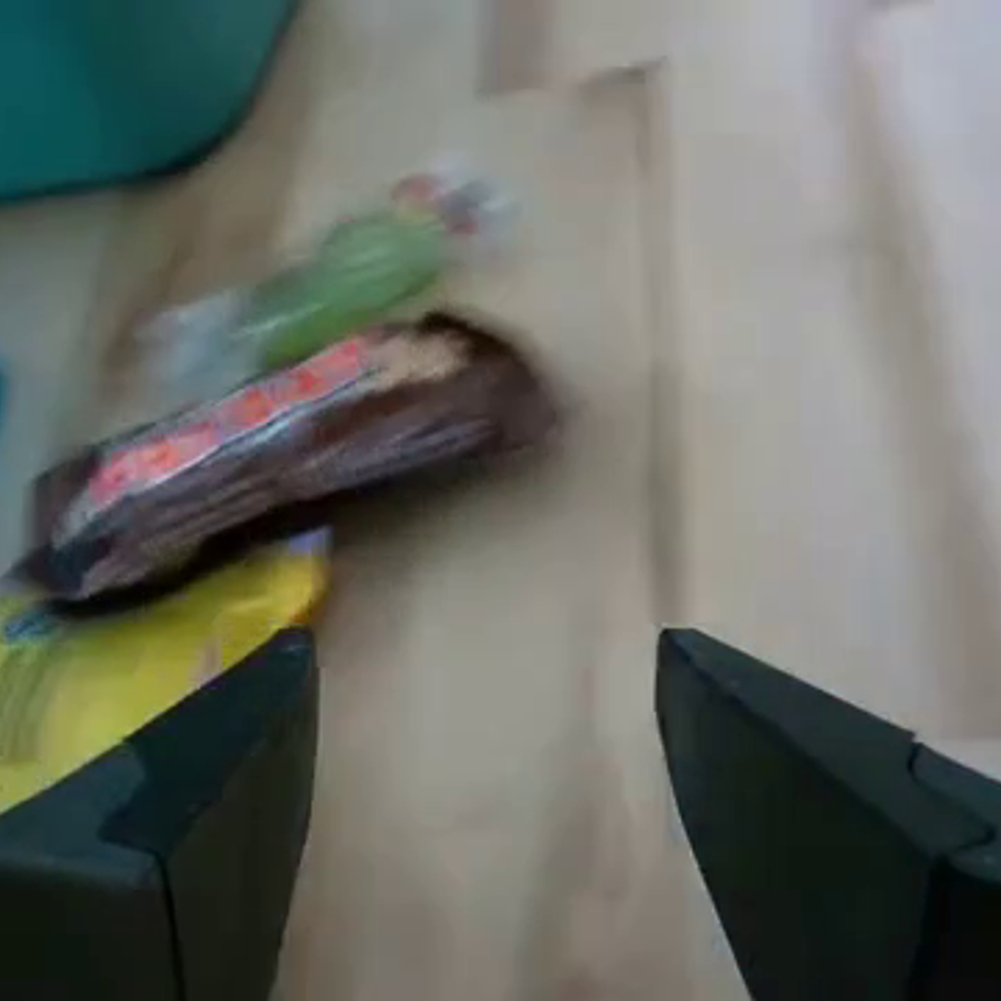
> Before the grasp: does the dark brown-red candy bar seen at (x=415, y=401) fit within a 0.01 m grip aperture? Write 1 for yes and 0 for no.
0
> How long would the dark brown-red candy bar seen at (x=415, y=401) be if I held it up to a ruler in m?
0.09 m
> Along the viewing direction, how far away is the yellow packet seen at (x=62, y=682) in m?
0.16 m
